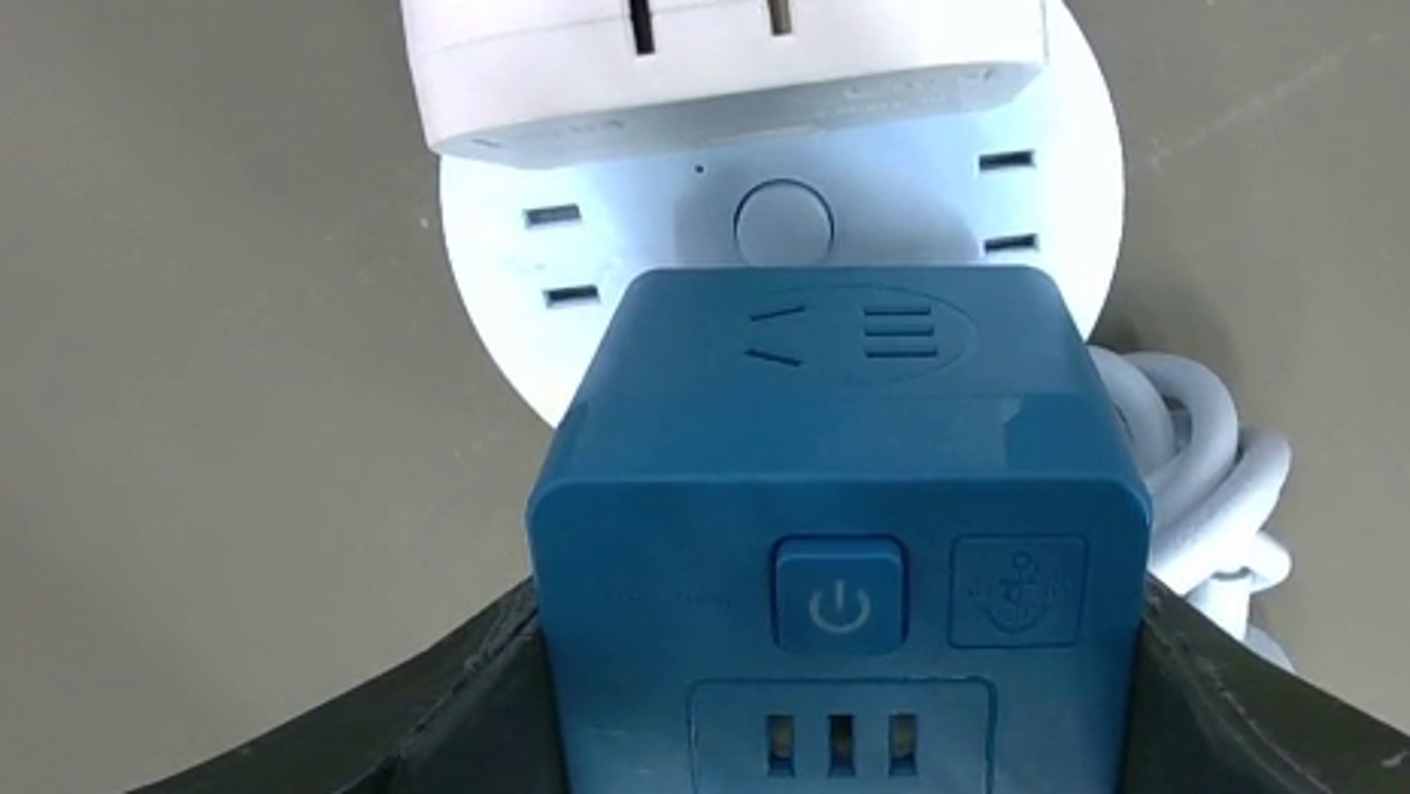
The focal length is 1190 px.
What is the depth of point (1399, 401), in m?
0.224
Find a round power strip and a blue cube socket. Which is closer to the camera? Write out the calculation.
Round power strip: at (520, 256), depth: about 17.7 cm
Blue cube socket: at (826, 434), depth: about 11.5 cm
Compare the depths: 11.5 < 17.7
Answer: blue cube socket
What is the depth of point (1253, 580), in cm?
22.1
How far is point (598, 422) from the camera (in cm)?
11.8
